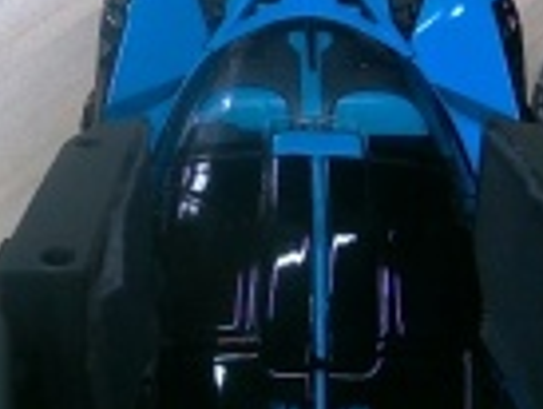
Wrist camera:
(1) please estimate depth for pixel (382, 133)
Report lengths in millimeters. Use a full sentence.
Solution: Seen from the camera, pixel (382, 133) lies at a depth of 102 millimeters.
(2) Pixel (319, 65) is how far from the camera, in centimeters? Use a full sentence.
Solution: In camera coordinates, pixel (319, 65) has a depth of 11.2 centimeters.
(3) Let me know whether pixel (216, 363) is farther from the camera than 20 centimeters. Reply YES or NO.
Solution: NO
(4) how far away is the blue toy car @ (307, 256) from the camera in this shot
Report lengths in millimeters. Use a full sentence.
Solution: From the viewpoint of this photo, the blue toy car @ (307, 256) is 92 millimeters away.
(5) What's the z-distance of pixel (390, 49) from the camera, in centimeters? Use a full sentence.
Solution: The z-distance from the camera to pixel (390, 49) is 11.7 centimeters.
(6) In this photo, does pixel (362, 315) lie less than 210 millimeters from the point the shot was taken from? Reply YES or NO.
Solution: YES
